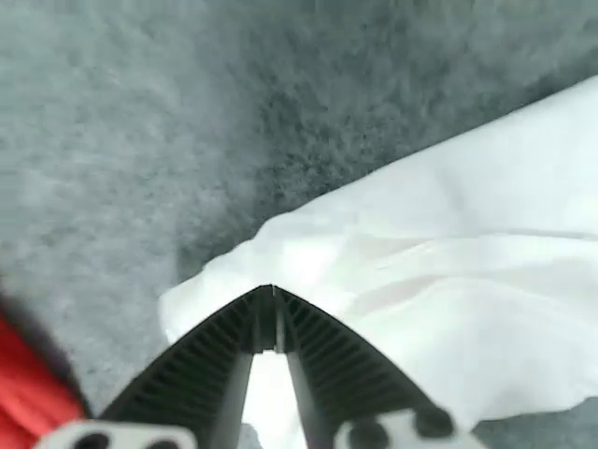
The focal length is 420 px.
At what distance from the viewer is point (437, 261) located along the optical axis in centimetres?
16.3

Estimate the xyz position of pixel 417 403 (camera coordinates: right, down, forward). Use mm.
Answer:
(23, 34, 82)

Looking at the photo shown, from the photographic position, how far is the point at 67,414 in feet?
0.574

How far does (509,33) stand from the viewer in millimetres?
140

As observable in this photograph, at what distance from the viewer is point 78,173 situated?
15.6 cm

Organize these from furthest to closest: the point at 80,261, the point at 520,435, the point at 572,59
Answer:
the point at 520,435
the point at 80,261
the point at 572,59

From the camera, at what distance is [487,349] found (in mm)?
172

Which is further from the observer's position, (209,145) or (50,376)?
(50,376)

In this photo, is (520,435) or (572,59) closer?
(572,59)

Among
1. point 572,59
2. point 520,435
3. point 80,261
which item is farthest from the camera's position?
point 520,435

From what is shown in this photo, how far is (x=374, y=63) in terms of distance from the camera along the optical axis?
0.144 metres

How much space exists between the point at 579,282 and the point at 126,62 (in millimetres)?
184

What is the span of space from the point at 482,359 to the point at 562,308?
37mm

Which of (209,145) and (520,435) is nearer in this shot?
(209,145)

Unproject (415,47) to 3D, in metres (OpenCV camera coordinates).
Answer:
(0.039, -0.060, 0.142)

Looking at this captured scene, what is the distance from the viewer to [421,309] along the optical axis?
16.6 centimetres

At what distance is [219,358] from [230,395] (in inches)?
0.40

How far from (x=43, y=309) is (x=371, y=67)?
0.158m

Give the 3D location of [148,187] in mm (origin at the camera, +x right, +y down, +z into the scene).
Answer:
(-56, -14, 157)

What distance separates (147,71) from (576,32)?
0.475 feet

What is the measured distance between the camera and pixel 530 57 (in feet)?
0.465

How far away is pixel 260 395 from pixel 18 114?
142 mm

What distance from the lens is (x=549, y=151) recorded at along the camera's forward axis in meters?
0.150
